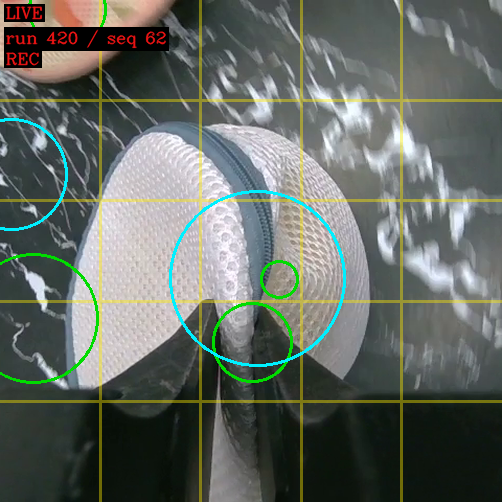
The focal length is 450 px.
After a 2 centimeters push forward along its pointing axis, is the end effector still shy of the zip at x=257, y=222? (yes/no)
no
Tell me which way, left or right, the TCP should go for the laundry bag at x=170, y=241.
left
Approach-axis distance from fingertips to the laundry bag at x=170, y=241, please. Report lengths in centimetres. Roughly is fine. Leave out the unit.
3
